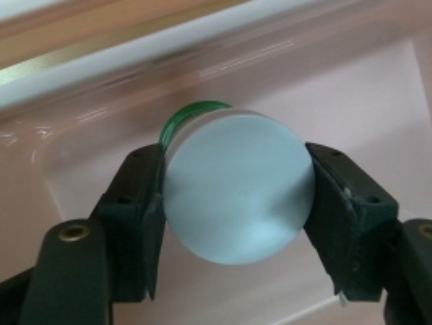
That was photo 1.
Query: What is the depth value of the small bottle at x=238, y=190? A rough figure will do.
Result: 83 millimetres
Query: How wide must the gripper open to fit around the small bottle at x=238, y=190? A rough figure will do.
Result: 37 millimetres
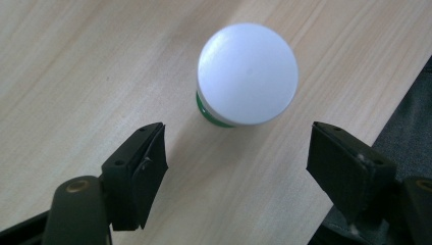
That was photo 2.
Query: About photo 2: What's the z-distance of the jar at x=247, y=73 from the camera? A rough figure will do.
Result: 85 millimetres
